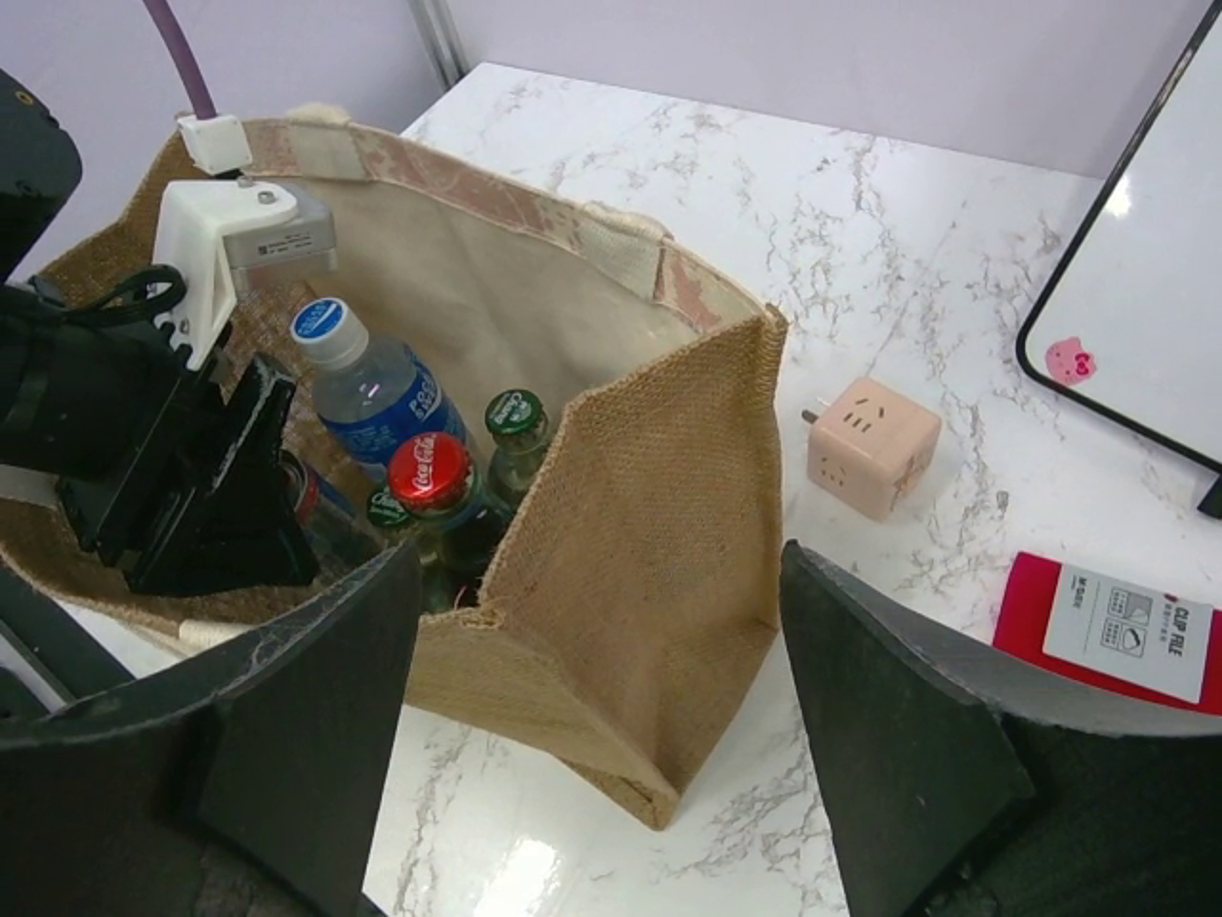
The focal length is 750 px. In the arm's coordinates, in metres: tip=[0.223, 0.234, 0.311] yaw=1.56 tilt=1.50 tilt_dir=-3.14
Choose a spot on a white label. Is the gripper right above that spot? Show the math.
White label: at (1117, 629)
Spot straight below the gripper: (720, 831)
Error right in the image ~ 0.218 m
Error up in the image ~ 0.084 m
Image right, in the arm's axes = (cos(yaw), sin(yaw)) = (cos(1.56), sin(1.56)) = (0.011, 1.000)
Image up, in the arm's axes = (-sin(yaw), cos(yaw)) = (-1.000, 0.011)
Move = error right * image right + error up * image up = 0.218 * (0.011, 1.000) + 0.084 * (-1.000, 0.011) = (-0.082, 0.219) m
New position = tip + move = (0.223, 0.234) + (-0.082, 0.219) = (0.141, 0.453) m
Length of the move = sqrt((-0.082)**2 + 0.219**2) = 0.234 m
Lined up (within 0.02 m)? 0.234 >= 0.02, so no
